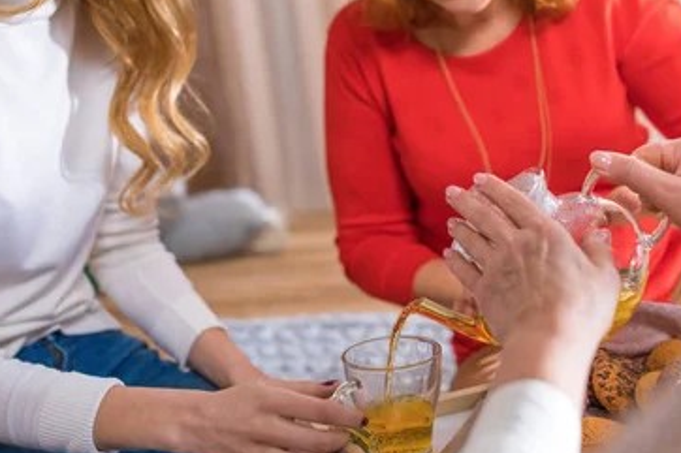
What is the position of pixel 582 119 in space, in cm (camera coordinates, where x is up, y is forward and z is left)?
(16, 181, -36)

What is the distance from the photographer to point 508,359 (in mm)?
876

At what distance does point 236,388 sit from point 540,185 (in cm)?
36

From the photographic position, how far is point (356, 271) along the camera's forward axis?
1.89 m

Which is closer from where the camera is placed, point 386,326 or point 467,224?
point 467,224

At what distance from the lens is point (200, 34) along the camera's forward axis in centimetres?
362

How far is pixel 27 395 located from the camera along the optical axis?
1.34 metres

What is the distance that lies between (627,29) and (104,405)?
971mm

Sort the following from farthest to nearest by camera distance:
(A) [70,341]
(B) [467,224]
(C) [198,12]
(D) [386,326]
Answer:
(C) [198,12] > (D) [386,326] > (A) [70,341] > (B) [467,224]

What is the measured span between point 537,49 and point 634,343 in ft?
2.24

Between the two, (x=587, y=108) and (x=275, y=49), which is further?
(x=275, y=49)

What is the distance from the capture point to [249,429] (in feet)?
3.85

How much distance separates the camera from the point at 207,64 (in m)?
3.69

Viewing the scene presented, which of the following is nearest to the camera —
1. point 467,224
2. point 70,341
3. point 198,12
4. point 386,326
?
point 467,224

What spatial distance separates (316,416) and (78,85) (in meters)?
0.72

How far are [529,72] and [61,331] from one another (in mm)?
774

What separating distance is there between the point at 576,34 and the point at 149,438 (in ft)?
3.04

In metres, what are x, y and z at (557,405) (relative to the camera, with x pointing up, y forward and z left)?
(-0.12, 0.83, -0.15)

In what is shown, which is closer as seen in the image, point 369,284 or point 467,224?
point 467,224

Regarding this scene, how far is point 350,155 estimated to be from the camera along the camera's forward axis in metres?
1.90

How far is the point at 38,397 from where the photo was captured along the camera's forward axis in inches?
52.3

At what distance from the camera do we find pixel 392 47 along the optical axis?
6.16 feet

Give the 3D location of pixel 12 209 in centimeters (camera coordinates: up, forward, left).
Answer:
(2, 152, 40)
